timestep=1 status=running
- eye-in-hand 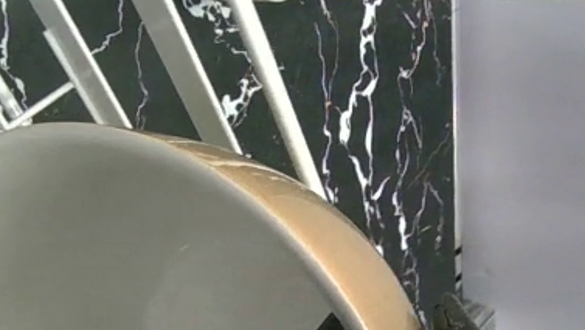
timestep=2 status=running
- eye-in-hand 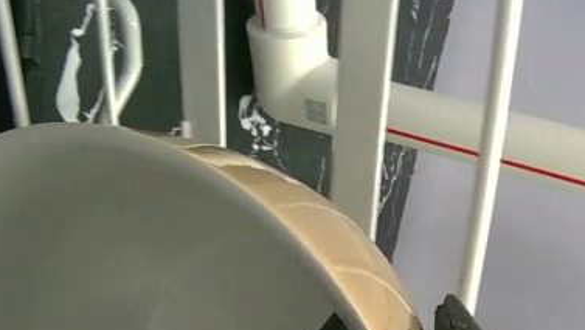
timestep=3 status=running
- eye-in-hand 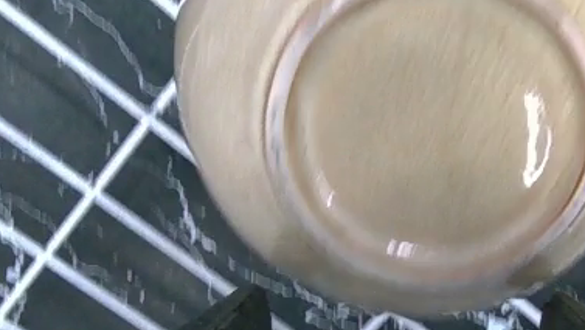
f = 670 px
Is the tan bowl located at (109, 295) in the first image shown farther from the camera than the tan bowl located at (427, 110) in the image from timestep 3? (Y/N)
Y
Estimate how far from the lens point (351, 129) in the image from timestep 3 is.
about 0.114 metres
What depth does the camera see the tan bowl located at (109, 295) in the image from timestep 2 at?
about 0.166 metres
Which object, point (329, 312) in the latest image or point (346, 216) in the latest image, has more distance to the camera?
point (329, 312) in the latest image
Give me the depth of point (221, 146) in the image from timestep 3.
about 0.125 metres
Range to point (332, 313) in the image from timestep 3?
about 0.246 metres
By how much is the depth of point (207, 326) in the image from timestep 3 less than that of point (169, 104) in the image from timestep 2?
0.157 metres
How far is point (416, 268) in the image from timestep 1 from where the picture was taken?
about 0.531 metres
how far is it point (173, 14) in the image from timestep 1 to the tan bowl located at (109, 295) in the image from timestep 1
about 0.073 metres
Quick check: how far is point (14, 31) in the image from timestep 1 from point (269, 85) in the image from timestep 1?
about 0.143 metres
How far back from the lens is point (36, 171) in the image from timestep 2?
about 0.139 metres
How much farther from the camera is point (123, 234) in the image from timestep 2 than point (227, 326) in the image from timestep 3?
0.039 metres
